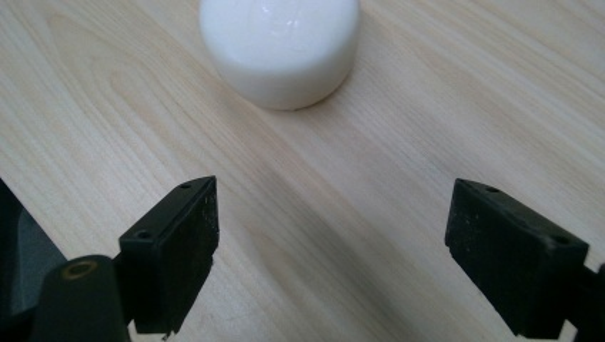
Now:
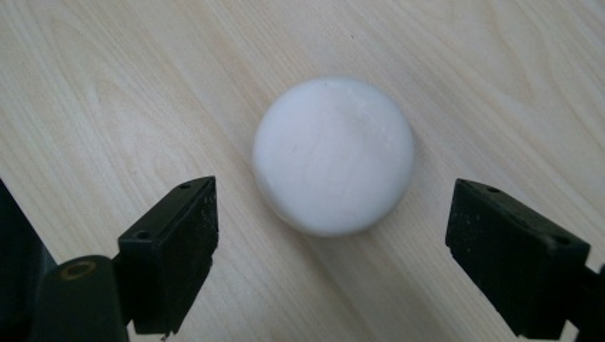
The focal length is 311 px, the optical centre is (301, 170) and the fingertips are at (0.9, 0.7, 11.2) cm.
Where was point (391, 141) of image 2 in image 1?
out of view
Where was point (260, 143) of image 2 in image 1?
[205, 22]
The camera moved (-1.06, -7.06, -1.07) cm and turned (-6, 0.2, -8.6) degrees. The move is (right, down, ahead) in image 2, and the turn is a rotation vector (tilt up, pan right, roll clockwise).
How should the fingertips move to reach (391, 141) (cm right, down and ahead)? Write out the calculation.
Same point in image 1: out of view, so can't triangulate
Estimated depth ≈ 11.8 cm
Right of the camera = (x − centre x) × depth ÷ focal length = (391 − 301) × 11.8 ÷ 311 = 3.4 cm
Down from the camera = (y − centre y) × depth ÷ focal length = (141 − 170) × 11.8 ÷ 311 = -1.1 cm
Offset = (right, down, depth) − fingertips = (3.4, -1.1, 11.8) − (0.9, 0.7, 11.2) = (2.5, -1.8, 0.6) cm
Between the fingers? maybe
